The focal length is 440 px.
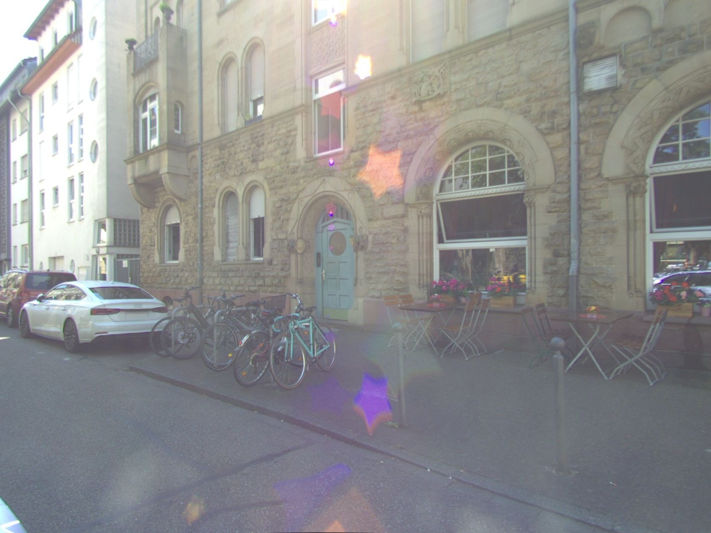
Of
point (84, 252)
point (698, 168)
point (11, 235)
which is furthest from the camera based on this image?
point (11, 235)

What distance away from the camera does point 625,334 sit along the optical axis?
6623mm

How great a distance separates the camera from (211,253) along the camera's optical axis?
13.4 metres

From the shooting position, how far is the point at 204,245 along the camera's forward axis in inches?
537

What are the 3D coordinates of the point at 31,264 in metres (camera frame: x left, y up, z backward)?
(19.77, 0.10, -25.81)

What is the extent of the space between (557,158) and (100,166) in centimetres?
1885

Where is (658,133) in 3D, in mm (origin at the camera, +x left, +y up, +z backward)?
(-4268, 1823, -6560)

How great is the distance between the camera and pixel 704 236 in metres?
6.38

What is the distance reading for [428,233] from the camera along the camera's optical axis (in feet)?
28.8

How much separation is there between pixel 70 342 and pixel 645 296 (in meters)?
9.94

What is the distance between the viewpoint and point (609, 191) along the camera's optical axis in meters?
6.79

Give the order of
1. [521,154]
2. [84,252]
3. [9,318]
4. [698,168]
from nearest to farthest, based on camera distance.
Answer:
[698,168] < [521,154] < [9,318] < [84,252]

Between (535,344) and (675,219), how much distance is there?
8.92 feet

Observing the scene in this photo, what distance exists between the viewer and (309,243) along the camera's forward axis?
11.0 meters

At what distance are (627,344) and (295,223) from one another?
742 centimetres

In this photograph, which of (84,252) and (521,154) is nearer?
(521,154)

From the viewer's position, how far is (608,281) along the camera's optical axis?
22.1 ft

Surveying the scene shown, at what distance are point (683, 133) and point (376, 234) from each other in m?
5.19

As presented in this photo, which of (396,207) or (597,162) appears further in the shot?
(396,207)

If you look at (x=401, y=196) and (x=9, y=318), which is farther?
(x=9, y=318)

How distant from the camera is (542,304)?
739 cm

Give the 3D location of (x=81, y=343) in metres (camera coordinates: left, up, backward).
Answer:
(5.12, -1.39, -7.98)

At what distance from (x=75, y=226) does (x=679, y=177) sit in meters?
23.3
